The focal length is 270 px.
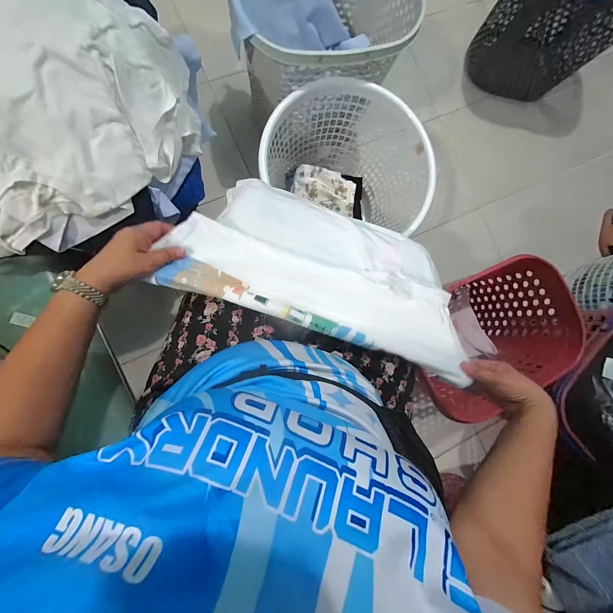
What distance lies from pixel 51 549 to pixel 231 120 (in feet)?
3.741

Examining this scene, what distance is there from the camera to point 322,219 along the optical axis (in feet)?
1.699

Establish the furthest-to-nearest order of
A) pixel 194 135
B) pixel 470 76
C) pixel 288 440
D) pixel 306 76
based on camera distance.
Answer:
pixel 470 76 > pixel 306 76 > pixel 194 135 > pixel 288 440

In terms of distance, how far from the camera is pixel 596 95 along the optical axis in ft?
3.624

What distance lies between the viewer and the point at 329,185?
80.8 centimetres

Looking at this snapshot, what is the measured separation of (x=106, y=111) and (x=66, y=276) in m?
0.289

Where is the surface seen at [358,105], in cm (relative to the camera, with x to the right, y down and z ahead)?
(14.3, -55.0, 74.3)

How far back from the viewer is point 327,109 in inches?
29.67

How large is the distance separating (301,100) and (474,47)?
0.837 metres

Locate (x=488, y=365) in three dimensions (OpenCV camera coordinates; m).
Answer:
(0.316, 0.102, 0.472)

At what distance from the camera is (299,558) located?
6.56 inches

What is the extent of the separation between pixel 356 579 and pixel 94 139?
61.9 cm

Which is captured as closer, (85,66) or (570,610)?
(570,610)

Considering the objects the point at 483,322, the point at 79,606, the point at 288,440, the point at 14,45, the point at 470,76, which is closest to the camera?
the point at 79,606

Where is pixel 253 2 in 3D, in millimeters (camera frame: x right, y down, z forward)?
(-121, -690, 617)

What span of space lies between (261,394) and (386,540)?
0.147 meters

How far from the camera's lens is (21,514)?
0.539 feet

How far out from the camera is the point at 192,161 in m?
0.576

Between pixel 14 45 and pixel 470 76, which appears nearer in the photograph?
pixel 14 45

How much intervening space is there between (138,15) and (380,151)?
65.0cm

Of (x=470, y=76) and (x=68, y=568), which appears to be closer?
(x=68, y=568)

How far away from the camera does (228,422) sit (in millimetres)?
213

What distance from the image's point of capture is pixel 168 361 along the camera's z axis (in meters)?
0.414
